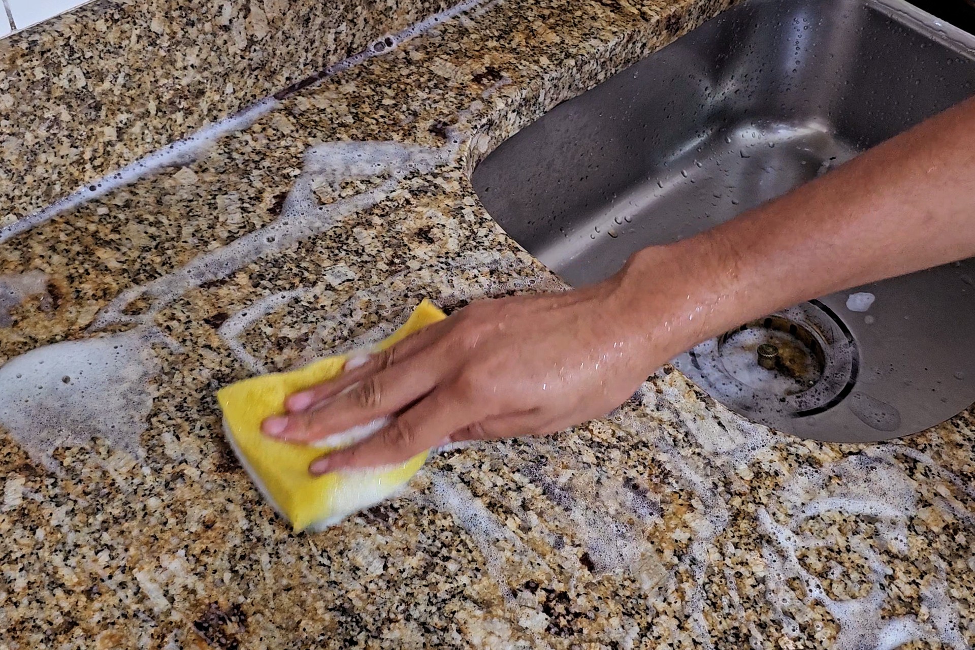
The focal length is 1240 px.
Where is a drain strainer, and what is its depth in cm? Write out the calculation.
Pixel: (779, 363)
Edges: (687, 375), (855, 354)
Span in the image = sqrt((855 - 687)^2 + (375 - 354)^2) = 169 px
Real span ≈ 10.3 cm
Distance = focal length * real span / span in the image = 1240 * 10.3 / 169 = 75.6 cm
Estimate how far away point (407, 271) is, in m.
0.60
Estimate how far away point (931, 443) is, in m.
0.54
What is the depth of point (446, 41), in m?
0.72
